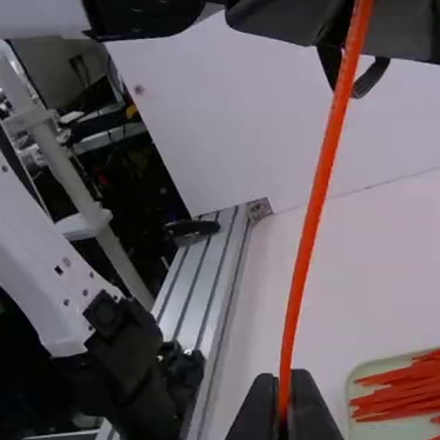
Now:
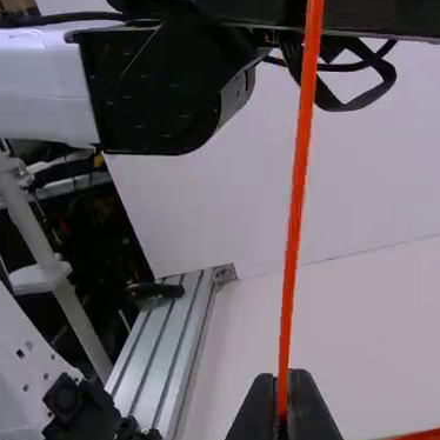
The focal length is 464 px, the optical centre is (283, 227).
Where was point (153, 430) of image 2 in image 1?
[196, 351]
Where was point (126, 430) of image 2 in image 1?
[170, 351]
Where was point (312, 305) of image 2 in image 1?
[348, 233]
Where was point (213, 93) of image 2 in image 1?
moved
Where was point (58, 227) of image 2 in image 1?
[98, 181]
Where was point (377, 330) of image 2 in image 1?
[414, 252]
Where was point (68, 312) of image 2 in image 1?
[112, 257]
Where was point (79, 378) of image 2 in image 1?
[118, 296]
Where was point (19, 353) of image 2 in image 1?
[57, 269]
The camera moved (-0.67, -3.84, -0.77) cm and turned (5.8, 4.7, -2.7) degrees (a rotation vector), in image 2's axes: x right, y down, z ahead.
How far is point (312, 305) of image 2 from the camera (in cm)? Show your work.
In image 1: (348, 233)
Lens distortion: small
With the camera's turn undone = (348, 233) rotated by (-5.8, -4.7, 2.7) degrees = (308, 282)
Shift in y = 282 - 305 = -23 px
Pixels from centre = 282 - 227 = 55 px
Depth = (focal length × move down - pixels from centre × move ahead) / shift = (464 × (-3.84) - 55 × (-0.77)) / (-23) = (-1781.76 - (-42.35)) / (-23) = -1739.41 / (-23) = 75.6 cm
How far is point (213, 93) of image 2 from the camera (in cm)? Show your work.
In image 1: it moved, so can't triangulate
Depth by eye ≈ 19.9 cm
